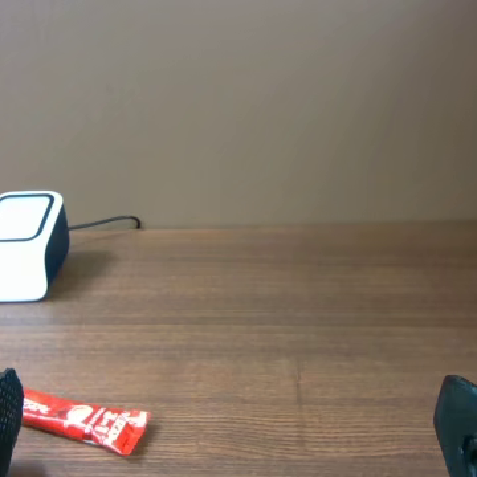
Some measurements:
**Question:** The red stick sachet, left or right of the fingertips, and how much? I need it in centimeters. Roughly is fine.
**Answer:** Left 10 centimeters

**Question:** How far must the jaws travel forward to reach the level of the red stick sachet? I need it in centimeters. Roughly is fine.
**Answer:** Roughly 15 centimeters

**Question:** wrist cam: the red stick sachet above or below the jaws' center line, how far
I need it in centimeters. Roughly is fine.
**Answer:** Down 17 centimeters

